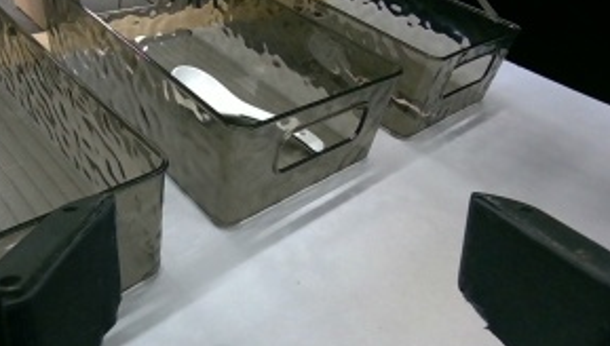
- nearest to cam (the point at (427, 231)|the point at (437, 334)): point at (437, 334)
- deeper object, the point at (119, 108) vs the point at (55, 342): point at (119, 108)
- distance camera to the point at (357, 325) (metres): 0.248
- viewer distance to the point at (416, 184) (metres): 0.361
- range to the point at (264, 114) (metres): 0.362
